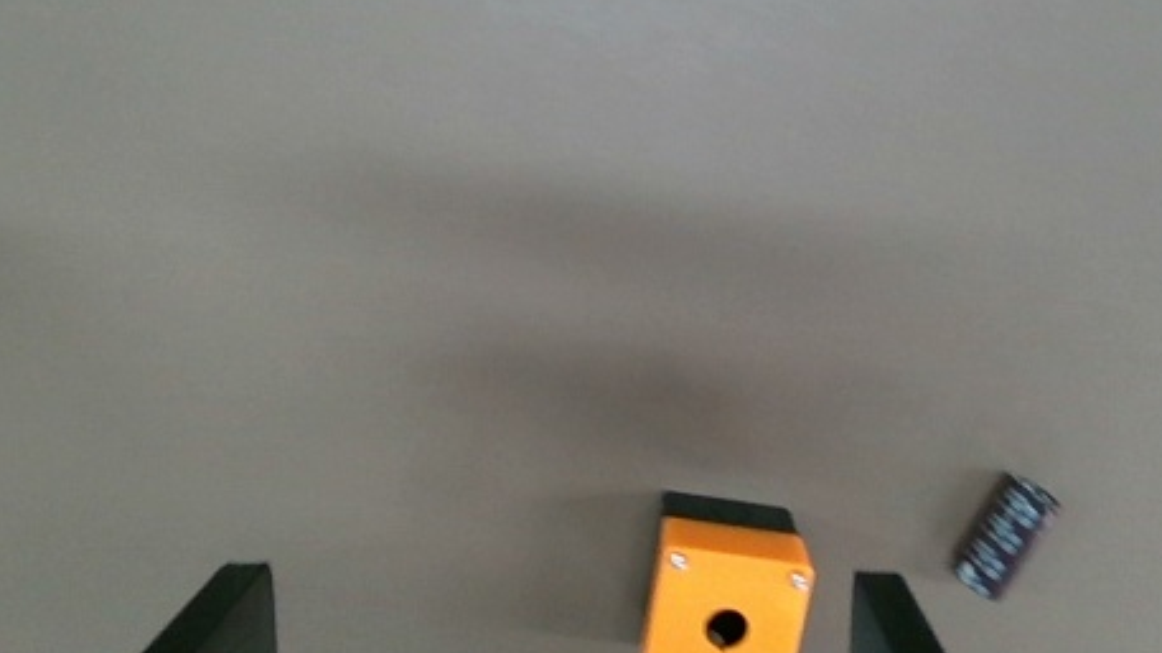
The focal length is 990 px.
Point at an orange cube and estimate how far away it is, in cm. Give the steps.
Pixel: (725, 600)
Edge pixels: (650, 592), (806, 614)
Size in the image = √((806 - 650)² + (614 - 592)²) = 158 px
Real size ≈ 7.6 cm
Depth = focal length × real size / size in the image = 990 × 7.6 / 158 = 47.6 cm
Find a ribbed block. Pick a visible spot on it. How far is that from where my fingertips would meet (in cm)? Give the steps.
Where the fingertips would meet: pixel (572, 595), depth ≈ 16.4 cm
Ribbed block: pixel (1005, 534), depth ≈ 51.1 cm
Ahead = object depth - fingertip depth = 51.1 - 16.4 = 34.7 cm
Right of the fingertips ≈ 20.3 cm
Down from the fingertips ≈ 9.6 cm
Straight-line distance = √(ahead² + right² + down²) = √(34.7² + 20.3² + 9.6²) = 41.3 cm
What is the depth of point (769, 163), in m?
0.495
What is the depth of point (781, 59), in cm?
48.5
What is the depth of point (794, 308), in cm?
51.0
